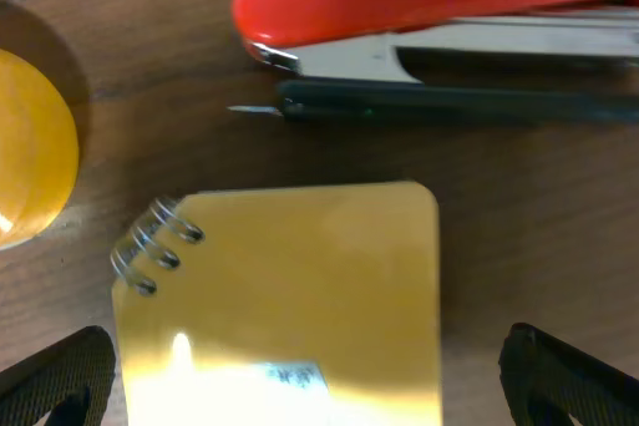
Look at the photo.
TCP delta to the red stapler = right: 1 cm, up: 7 cm, forward: 2 cm
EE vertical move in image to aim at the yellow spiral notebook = up
